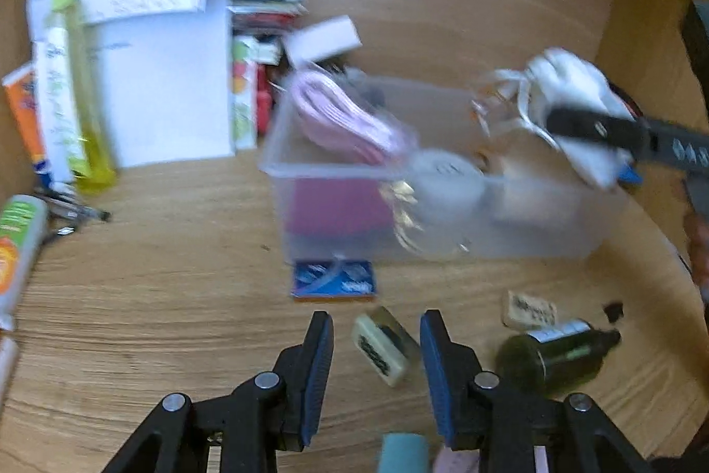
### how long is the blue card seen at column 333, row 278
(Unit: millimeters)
49 millimeters

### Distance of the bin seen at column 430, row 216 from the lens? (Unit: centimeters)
18 centimeters

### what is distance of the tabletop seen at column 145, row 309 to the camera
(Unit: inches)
6 inches

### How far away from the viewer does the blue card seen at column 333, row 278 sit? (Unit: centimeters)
19 centimeters

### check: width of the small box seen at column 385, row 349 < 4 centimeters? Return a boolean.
true

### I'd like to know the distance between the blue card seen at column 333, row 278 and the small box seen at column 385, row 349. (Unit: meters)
0.06 meters

